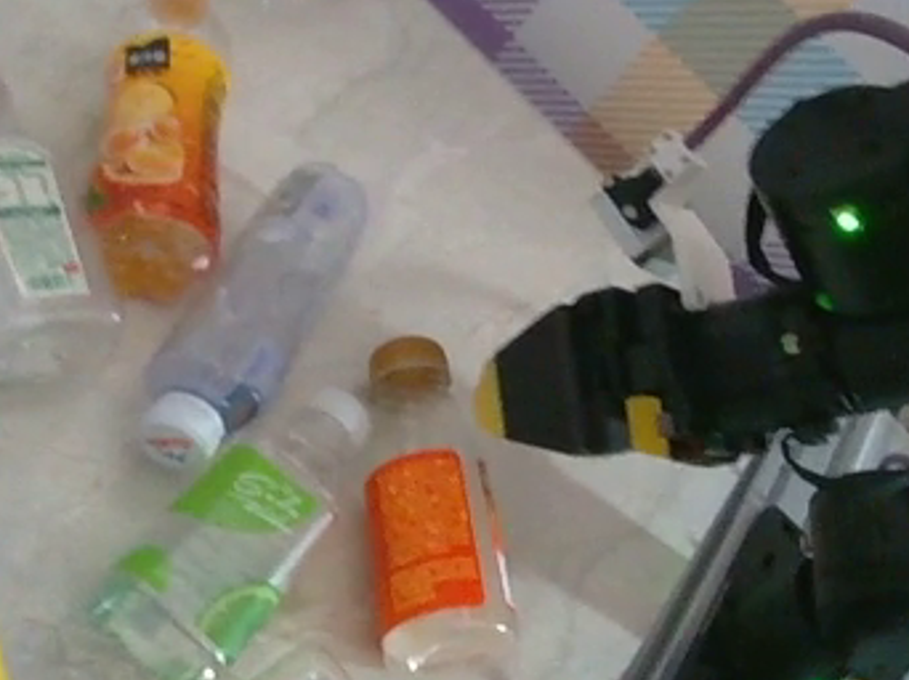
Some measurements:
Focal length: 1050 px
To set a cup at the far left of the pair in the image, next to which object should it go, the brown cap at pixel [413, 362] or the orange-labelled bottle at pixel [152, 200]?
the orange-labelled bottle
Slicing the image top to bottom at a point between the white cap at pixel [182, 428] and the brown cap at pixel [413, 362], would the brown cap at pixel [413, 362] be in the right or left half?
right
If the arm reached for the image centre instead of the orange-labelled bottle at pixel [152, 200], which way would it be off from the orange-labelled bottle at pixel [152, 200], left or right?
right
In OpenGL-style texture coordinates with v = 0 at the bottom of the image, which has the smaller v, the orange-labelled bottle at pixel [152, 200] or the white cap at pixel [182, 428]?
the white cap
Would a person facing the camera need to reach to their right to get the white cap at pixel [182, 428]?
yes
